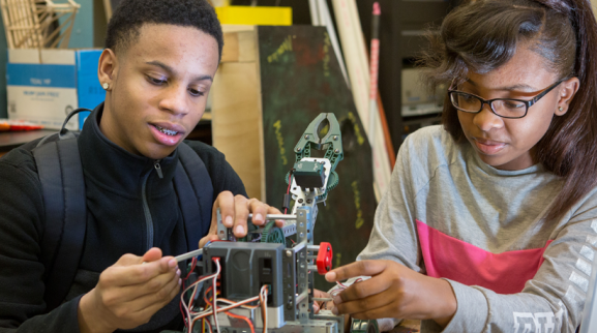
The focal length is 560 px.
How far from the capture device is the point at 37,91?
249 cm

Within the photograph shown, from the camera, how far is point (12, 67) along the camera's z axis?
2551 mm

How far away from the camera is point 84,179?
3.53ft

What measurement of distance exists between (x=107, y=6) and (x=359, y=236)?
5.79 feet

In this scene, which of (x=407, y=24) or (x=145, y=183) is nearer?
(x=145, y=183)

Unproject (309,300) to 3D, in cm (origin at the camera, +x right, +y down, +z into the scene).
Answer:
(2, 22, 91)

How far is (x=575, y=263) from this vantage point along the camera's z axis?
108 cm

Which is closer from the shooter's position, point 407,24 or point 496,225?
point 496,225

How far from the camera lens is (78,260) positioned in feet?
3.45

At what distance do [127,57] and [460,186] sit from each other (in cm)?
82

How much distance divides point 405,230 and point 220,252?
692mm

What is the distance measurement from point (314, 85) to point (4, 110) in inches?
58.4

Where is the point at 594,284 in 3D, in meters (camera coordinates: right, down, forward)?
(0.41, 0.17, 0.78)

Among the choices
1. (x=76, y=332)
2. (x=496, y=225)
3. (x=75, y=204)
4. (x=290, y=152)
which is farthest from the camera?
(x=290, y=152)

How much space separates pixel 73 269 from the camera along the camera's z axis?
1.05m

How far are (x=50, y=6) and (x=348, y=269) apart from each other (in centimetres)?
213

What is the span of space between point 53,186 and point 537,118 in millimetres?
970

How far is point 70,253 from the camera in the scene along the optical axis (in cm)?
104

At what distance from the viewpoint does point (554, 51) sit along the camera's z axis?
114cm

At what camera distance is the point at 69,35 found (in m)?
2.63

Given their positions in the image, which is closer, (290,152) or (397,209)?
(397,209)

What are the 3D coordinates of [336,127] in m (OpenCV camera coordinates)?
(0.08, -0.08, 1.10)

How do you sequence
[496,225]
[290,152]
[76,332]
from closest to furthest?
[76,332] < [496,225] < [290,152]
